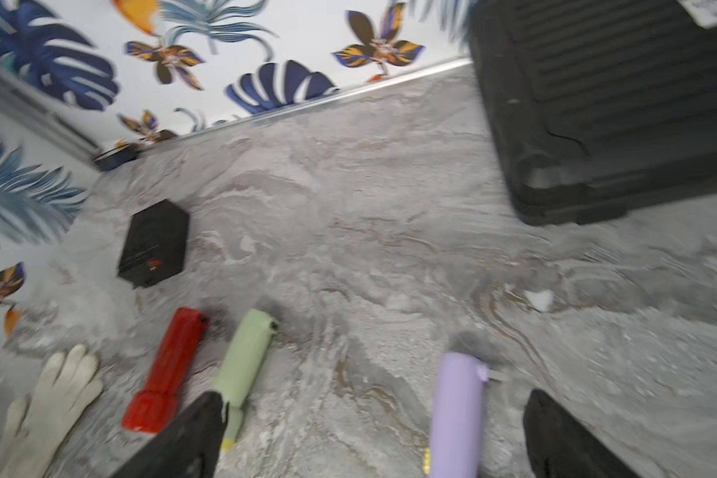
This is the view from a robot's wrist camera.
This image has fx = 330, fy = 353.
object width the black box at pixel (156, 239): 8.2 cm
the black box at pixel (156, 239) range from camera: 45.1 cm
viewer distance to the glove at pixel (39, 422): 42.7 cm
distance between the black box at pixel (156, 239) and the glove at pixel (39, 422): 26.2 cm
